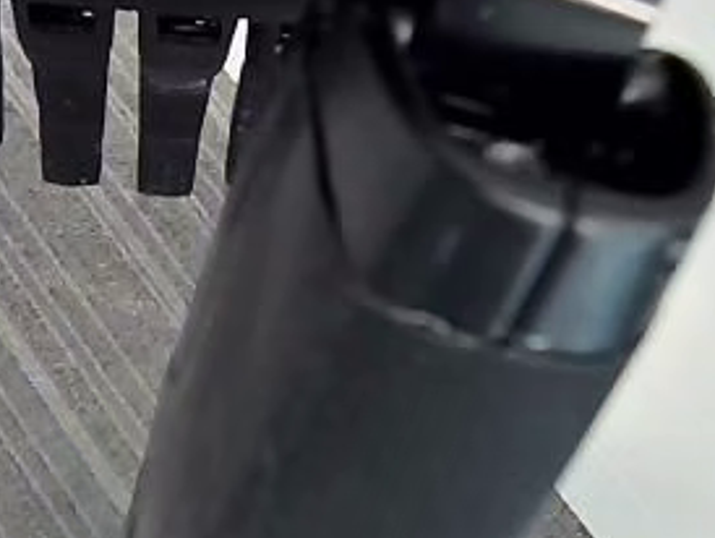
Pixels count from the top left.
Depth reading at point (507,210)?
Roughly 4 centimeters.
How far back from the lens is point (309,241)?
Its depth is about 5 centimeters.
Which is nearest the camera out of point (82,523) and point (463,393)?
Point (463,393), it seems.
Any idea how far point (82,523) is from point (142,521)?
About 55 centimeters apart.
What's the camera's distance to point (69,343)?
I'd estimate 59 centimeters.
Which would the camera see as farther away: point (110,377) or point (142,521)?
It's point (110,377).
I'm wondering how far point (507,210) is from point (110,377).
Close to 59 centimeters.
